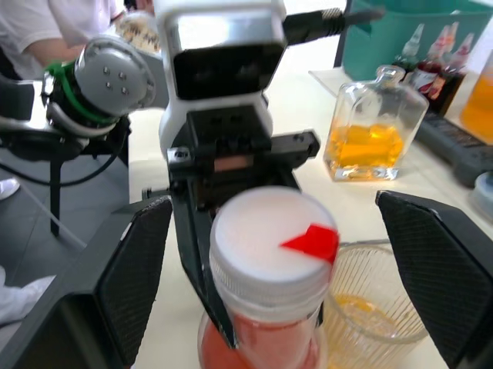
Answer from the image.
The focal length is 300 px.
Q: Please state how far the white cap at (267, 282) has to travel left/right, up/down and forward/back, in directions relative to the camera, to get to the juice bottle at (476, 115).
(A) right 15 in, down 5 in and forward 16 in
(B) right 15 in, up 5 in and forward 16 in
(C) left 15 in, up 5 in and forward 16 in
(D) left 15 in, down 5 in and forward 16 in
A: B
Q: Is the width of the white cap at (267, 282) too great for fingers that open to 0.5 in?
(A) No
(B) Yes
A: B
